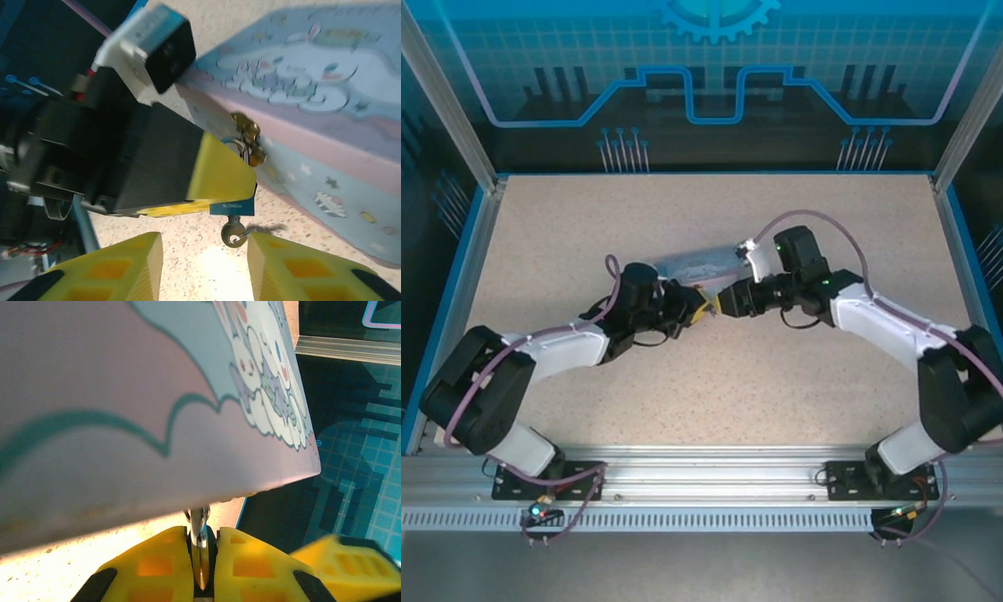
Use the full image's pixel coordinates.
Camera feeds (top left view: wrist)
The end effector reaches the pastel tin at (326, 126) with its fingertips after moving 47 mm right, 39 mm up and 22 mm forward.
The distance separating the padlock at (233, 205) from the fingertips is 41 mm.
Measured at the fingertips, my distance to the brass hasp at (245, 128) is 67 mm.
